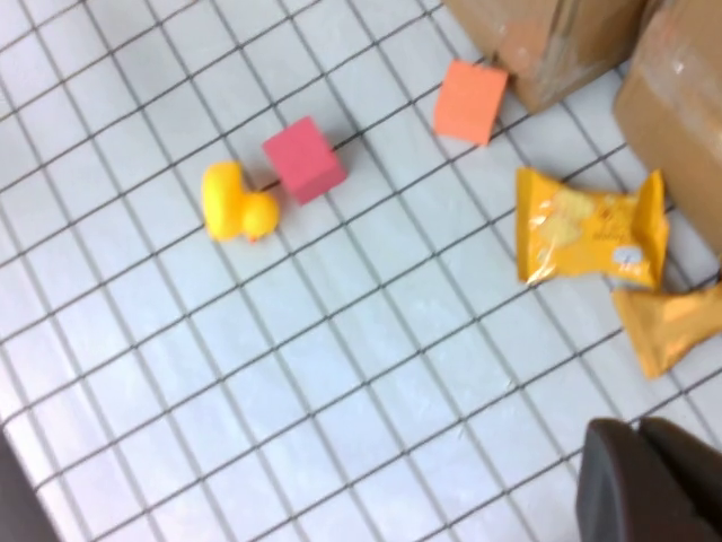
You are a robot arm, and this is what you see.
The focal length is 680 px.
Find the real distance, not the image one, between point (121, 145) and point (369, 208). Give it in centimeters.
Between point (121, 145) and point (369, 208), the distance is 18.2 centimetres.
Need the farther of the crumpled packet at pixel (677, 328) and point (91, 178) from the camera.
Comparing how far the crumpled packet at pixel (677, 328) and point (91, 178) are from the camera, the farther is point (91, 178).
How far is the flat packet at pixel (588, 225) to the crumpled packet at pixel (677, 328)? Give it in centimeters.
The vector from the flat packet at pixel (588, 225) to the crumpled packet at pixel (677, 328) has a length of 7.7 centimetres.
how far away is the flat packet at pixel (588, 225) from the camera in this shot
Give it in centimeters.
The depth at the flat packet at pixel (588, 225) is 40.8 centimetres.
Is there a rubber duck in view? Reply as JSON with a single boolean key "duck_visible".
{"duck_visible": true}
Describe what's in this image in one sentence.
A white surface with a dark grid holds a yellow toy duck, a pinkish-red block, an orange block and two shiny yellow-orange packets, with cardboard boxes at the top right and dark gripper parts at the bottom corners.
